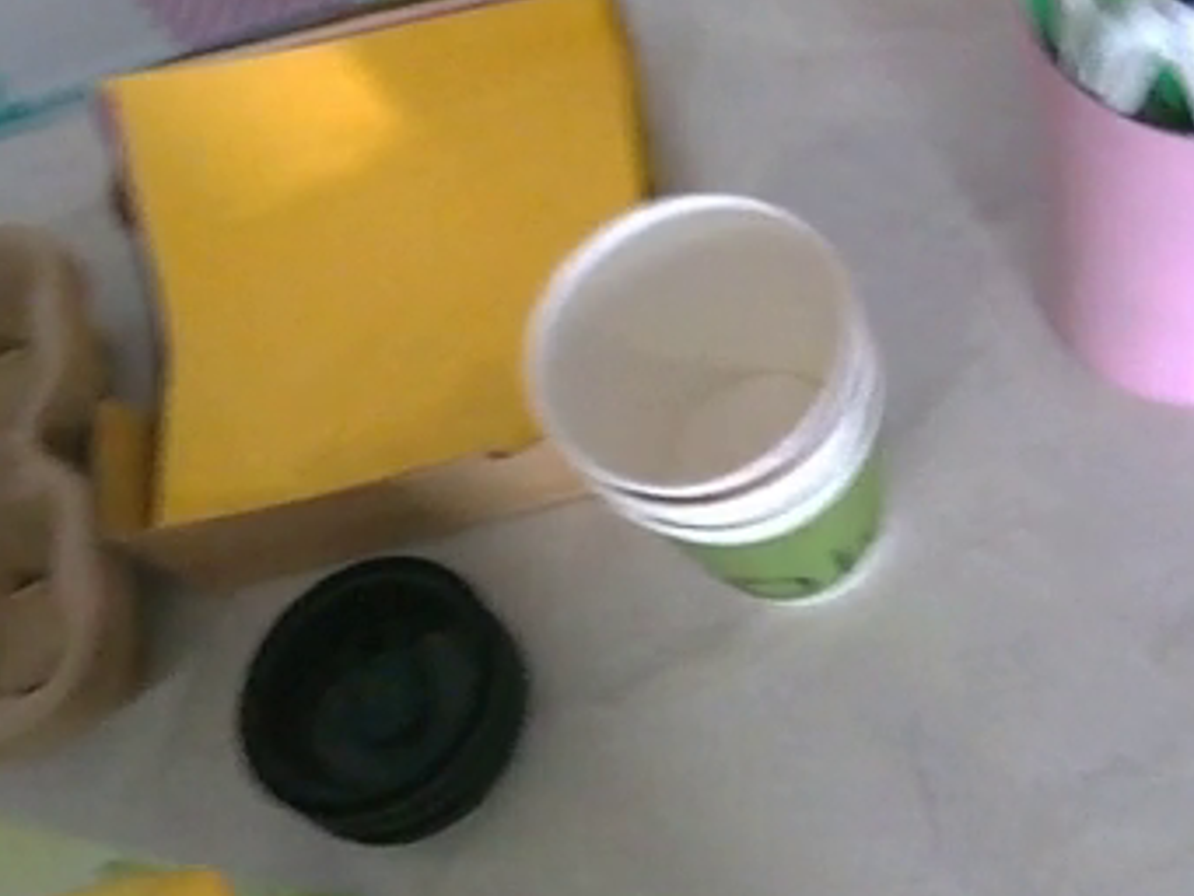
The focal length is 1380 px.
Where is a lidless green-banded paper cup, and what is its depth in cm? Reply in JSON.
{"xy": [712, 390], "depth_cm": 44.2}
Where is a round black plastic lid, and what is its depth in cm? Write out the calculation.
Position in the image: (390, 701)
Endpoints: (309, 818), (466, 582)
Apparent size = √((466 − 309)² + (818 − 582)²) = 283 px
Physical size ≈ 8.8 cm
Depth = focal length × physical size ÷ apparent size = 1380 × 8.8 ÷ 283 = 42.9 cm
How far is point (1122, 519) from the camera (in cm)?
46.2
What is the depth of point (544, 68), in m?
0.54
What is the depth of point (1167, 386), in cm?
46.4
